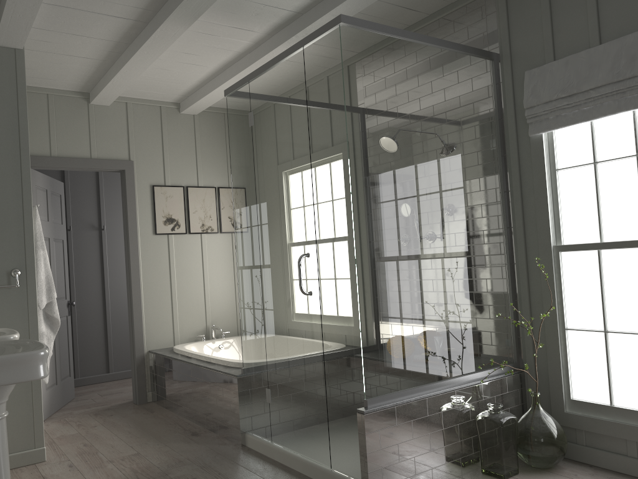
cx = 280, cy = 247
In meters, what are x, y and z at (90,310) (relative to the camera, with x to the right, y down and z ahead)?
(-2.08, 0.69, 6.03)

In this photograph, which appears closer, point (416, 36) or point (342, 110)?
point (342, 110)

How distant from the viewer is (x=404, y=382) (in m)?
2.77

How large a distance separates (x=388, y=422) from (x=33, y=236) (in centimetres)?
250

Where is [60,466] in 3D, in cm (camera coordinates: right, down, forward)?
(-137, 136, 342)

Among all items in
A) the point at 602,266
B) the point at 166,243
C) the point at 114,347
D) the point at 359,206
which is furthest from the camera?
the point at 114,347

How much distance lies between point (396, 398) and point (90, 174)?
460 cm

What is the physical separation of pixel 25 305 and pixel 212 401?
4.65 ft

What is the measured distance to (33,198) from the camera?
463cm

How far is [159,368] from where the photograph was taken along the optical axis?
15.7 ft

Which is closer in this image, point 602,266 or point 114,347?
point 602,266

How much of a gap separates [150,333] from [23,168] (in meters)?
2.00

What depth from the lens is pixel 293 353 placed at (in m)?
3.13

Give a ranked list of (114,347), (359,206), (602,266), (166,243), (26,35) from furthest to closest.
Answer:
1. (114,347)
2. (166,243)
3. (26,35)
4. (602,266)
5. (359,206)

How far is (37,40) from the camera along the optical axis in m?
3.73

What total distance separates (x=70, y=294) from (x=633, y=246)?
513 cm

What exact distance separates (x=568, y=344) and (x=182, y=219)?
345 centimetres

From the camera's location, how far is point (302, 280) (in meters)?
3.03

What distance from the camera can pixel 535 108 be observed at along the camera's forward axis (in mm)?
3065

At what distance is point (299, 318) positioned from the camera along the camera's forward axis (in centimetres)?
307

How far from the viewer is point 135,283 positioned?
4962 mm

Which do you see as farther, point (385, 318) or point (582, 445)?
point (582, 445)

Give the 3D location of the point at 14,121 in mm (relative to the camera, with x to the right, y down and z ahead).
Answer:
(-1729, -822, 3575)
